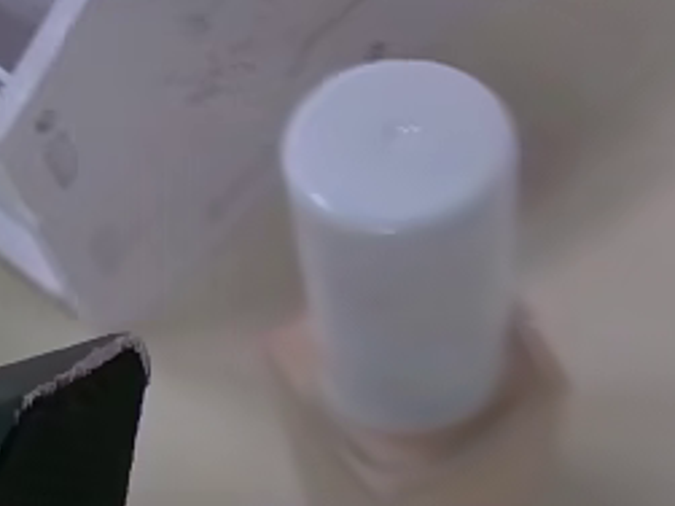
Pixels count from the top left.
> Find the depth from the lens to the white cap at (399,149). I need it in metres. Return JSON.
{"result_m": 0.109}
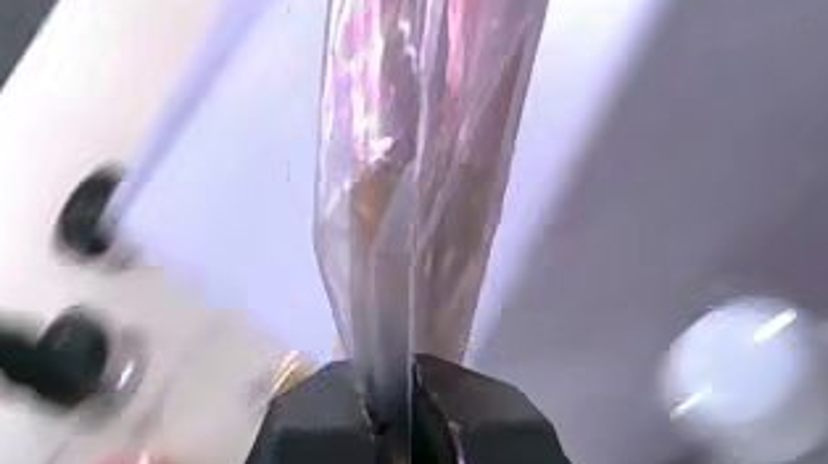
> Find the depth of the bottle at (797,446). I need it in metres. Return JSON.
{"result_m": 0.173}
